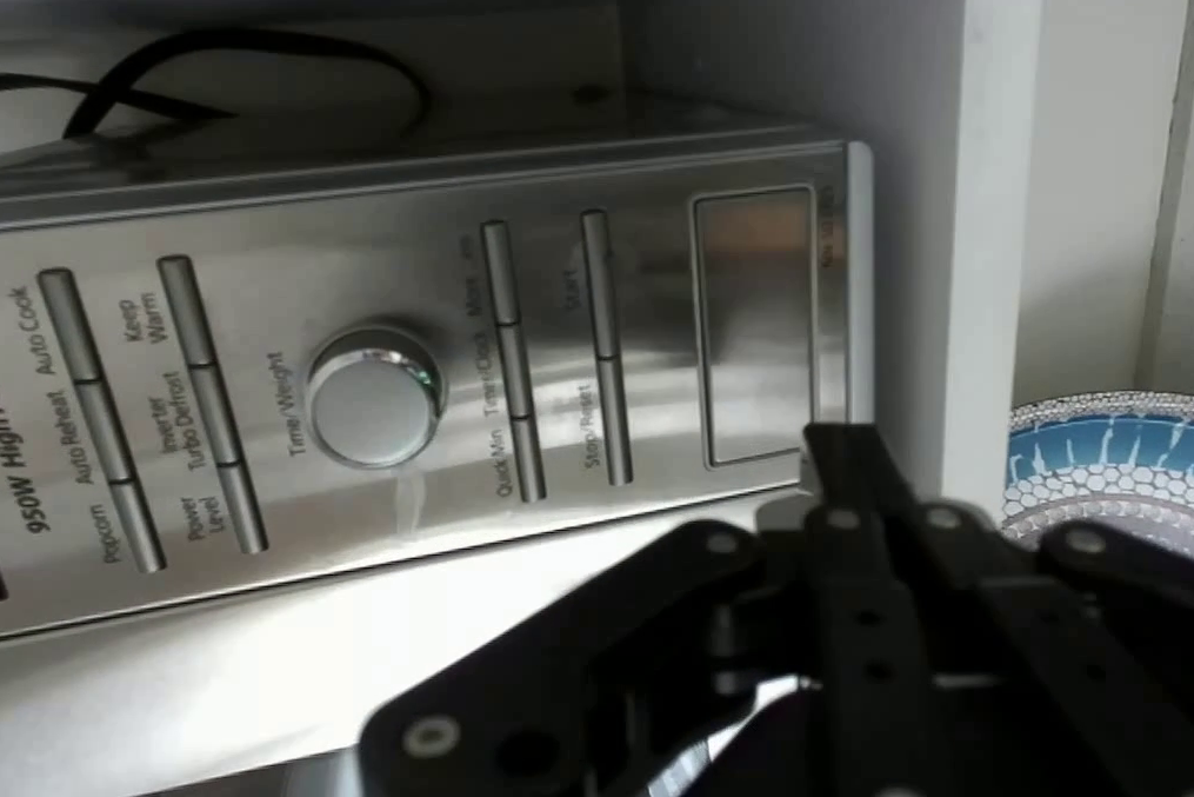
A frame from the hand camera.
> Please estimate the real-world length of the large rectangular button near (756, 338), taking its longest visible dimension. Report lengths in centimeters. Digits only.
6.5
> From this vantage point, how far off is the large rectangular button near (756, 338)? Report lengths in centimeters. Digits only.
20.7
